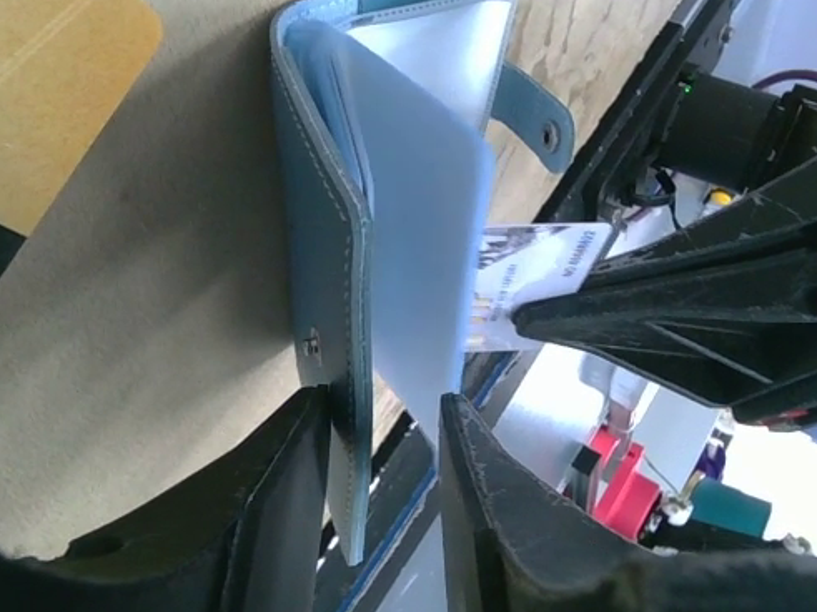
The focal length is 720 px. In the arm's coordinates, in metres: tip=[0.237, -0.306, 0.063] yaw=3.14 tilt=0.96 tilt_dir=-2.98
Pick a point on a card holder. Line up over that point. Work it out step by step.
Card holder: pixel (396, 80)
Going straight down, the gripper lands at: (194, 297)
Gap right in the picture ≈ 0.028 m
Gap up in the picture ≈ 0.057 m
Picture right, in the arm's axes = (cos(yaw), sin(yaw)) = (cos(3.14), sin(3.14)) = (-1.000, 0.002)
Picture up, in the arm's axes = (-sin(yaw), cos(yaw)) = (-0.002, -1.000)
Move = gap right · picture right + gap up · picture up = 0.028 · (-1.000, 0.002) + 0.057 · (-0.002, -1.000) = (-0.028, -0.057) m
New position = tip + move = (0.237, -0.306) + (-0.028, -0.057) = (0.209, -0.363) m
Length of the move = √((-0.028)² + (-0.057)²) = 0.064 m
Lined up to begin with (within 0.02 m)? 0.064 ≥ 0.02, so no
